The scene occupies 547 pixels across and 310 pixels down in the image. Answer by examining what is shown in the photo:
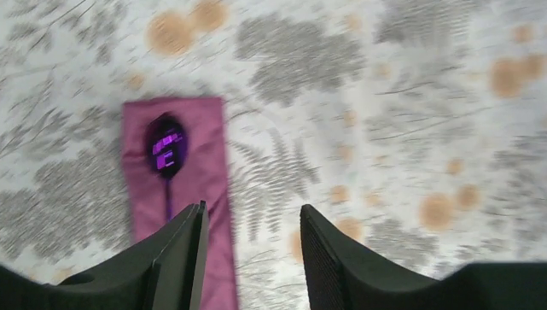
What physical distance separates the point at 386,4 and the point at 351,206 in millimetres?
209

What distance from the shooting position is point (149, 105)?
30.2 cm

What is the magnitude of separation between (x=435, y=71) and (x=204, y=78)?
0.24 m

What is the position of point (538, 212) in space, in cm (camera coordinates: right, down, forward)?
(30.8, 6.7, 43.6)

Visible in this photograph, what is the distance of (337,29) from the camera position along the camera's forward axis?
36.8 cm

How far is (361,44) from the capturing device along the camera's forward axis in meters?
0.38

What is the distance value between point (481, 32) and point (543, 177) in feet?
0.60

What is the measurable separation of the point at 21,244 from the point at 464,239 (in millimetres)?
439

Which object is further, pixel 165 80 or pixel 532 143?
pixel 532 143

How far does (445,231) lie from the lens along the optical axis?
0.40m

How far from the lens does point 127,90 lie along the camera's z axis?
0.32 m

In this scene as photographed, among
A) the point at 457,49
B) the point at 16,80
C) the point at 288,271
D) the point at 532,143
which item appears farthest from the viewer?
the point at 532,143

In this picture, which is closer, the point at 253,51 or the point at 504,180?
the point at 253,51

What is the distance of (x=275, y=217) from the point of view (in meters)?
0.35

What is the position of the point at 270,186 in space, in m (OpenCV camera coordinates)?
(-0.003, 0.030, 0.353)

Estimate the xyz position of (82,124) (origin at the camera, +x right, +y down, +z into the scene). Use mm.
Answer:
(-165, -27, 309)

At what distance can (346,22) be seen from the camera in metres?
0.37

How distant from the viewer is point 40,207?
301 millimetres

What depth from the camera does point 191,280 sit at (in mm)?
108

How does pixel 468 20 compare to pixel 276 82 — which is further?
pixel 468 20

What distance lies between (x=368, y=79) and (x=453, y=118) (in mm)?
108

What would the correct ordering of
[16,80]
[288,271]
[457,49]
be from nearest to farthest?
[16,80] → [288,271] → [457,49]

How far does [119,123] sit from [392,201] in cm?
28.0
